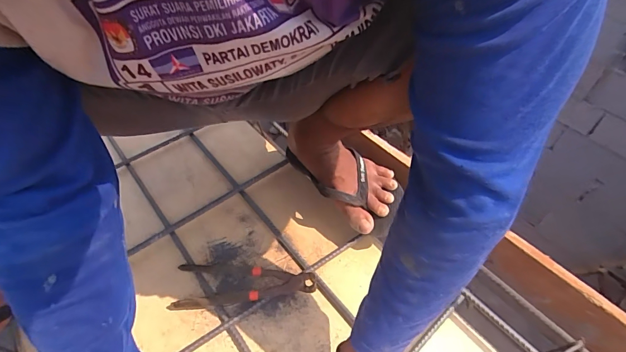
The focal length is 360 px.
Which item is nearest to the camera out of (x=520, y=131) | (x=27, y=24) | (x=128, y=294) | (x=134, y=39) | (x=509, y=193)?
(x=27, y=24)

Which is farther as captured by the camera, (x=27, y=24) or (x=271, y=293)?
(x=271, y=293)

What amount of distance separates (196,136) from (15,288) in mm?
507

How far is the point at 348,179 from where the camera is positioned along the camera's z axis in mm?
601

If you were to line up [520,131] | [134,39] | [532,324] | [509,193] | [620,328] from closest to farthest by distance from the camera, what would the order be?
[134,39]
[520,131]
[509,193]
[620,328]
[532,324]

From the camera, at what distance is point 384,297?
361mm

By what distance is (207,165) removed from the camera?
0.751 meters

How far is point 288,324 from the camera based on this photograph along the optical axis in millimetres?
547

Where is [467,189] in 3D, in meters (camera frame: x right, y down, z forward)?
(0.116, 0.010, 0.274)

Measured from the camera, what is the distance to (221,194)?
2.326ft

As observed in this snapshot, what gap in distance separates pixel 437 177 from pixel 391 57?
0.111 m

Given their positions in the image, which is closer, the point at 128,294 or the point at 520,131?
the point at 520,131

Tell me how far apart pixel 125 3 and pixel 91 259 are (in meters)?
0.230

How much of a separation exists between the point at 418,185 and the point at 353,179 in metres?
0.292

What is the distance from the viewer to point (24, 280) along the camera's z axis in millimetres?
298

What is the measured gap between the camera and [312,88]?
400 mm

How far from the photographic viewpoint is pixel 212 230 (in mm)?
649

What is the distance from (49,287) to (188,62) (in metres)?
0.221

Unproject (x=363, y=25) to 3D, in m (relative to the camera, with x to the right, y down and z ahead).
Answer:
(0.037, -0.110, 0.265)

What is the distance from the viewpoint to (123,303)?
0.355m

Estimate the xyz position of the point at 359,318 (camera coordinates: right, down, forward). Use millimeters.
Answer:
(52, 160, 405)

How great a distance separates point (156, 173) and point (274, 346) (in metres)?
0.404

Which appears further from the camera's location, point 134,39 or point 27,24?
point 134,39
